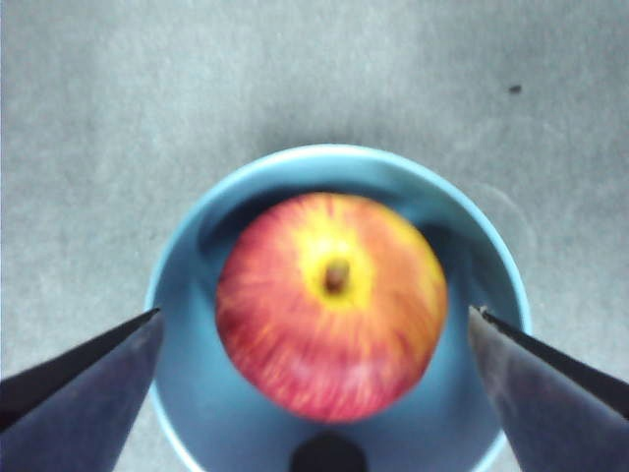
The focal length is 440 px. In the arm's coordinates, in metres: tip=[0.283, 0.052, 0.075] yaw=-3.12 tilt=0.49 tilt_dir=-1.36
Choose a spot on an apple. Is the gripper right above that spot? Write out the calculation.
Apple: pixel (332, 305)
Where the gripper would land: (322, 320)
Offset right in the picture ≈ 0.003 m
Offset up in the picture ≈ 0.005 m
Picture right, in the arm's axes = (cos(yaw), sin(yaw)) = (cos(-3.12), sin(-3.12)) = (-1.000, -0.022)
Picture up, in the arm's axes = (-sin(yaw), cos(yaw)) = (0.022, -1.000)
Move = offset right * picture right + offset up * picture up = 0.003 * (-1.000, -0.022) + 0.005 * (0.022, -1.000) = (-0.003, -0.005) m
Target = tip + move = (0.283, 0.052) + (-0.003, -0.005) = (0.280, 0.047) m
Length of the move = sqrt((-0.003)^2 + (-0.005)^2) = 0.006 m
Lined up (within 0.02 m)? 0.006 < 0.02, so yes
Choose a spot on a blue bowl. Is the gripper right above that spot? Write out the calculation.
Blue bowl: pixel (196, 265)
Where the gripper would land: (322, 320)
Offset right in the picture ≈ -0.048 m
Offset up in the picture ≈ 0.017 m
Picture right, in the arm's axes = (cos(yaw), sin(yaw)) = (cos(-3.12), sin(-3.12)) = (-1.000, -0.022)
Picture up, in the arm's axes = (-sin(yaw), cos(yaw)) = (0.022, -1.000)
Move = offset right * picture right + offset up * picture up = -0.048 * (-1.000, -0.022) + 0.017 * (0.022, -1.000) = (0.048, -0.016) m
Target = tip + move = (0.283, 0.052) + (0.048, -0.016) = (0.331, 0.036) m
Length of the move = sqrt(0.048^2 + (-0.016)^2) = 0.051 m
Lined up (within 0.02 m)? 0.051 >= 0.02, so no
